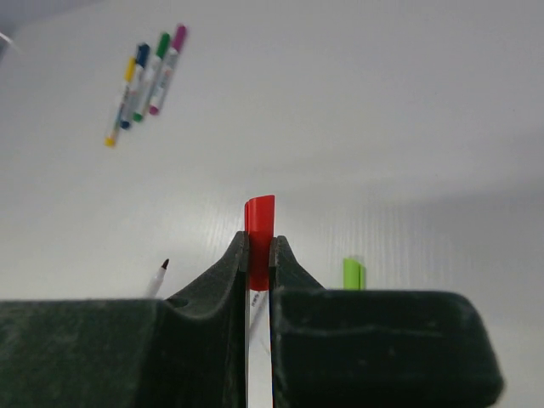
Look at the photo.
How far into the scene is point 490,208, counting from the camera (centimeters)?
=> approximately 24.2 centimeters
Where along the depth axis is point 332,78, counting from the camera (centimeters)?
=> approximately 34.0 centimeters
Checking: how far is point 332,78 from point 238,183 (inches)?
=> approximately 5.6 inches
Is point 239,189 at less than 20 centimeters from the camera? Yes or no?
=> no
